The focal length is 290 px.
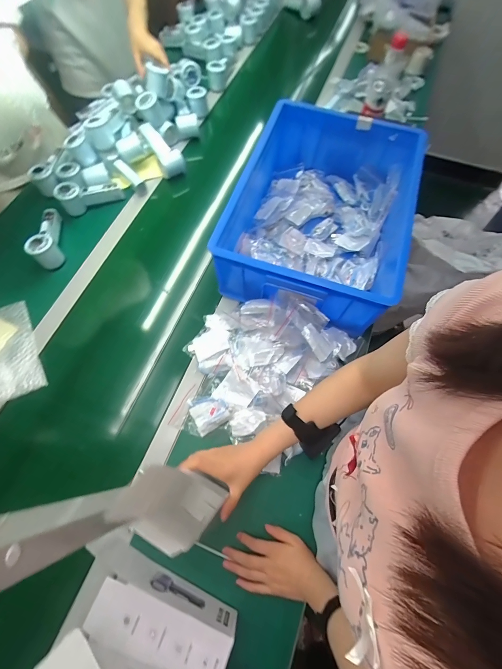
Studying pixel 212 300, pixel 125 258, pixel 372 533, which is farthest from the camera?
pixel 125 258

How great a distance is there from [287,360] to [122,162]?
66.9cm

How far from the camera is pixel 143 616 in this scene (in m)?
0.40

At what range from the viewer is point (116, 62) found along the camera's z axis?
929 mm

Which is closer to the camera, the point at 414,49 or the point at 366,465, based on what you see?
the point at 366,465

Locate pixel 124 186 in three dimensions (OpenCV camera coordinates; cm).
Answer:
(-34.3, -40.1, 79.3)

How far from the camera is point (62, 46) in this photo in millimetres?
931

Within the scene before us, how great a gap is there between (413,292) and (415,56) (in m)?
0.85

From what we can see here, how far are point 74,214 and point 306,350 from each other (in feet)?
2.21

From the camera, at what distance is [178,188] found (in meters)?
0.86

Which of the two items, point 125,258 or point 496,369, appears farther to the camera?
point 125,258

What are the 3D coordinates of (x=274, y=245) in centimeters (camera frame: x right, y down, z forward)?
(5.6, -20.7, 67.9)

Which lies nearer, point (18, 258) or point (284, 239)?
point (284, 239)

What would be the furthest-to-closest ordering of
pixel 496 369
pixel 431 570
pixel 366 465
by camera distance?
pixel 366 465, pixel 496 369, pixel 431 570

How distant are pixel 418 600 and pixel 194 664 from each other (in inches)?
16.81

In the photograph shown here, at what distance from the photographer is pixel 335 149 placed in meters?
0.73

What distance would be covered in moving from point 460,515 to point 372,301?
39.0 cm

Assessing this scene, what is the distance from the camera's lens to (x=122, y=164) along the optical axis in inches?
29.88

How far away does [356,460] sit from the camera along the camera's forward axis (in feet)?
0.87

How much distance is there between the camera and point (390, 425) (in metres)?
0.24

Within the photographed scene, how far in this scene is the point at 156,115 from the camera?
784 mm

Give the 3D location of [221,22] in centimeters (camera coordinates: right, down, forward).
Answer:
(-9.9, -106.8, 99.9)

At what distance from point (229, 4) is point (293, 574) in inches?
63.33
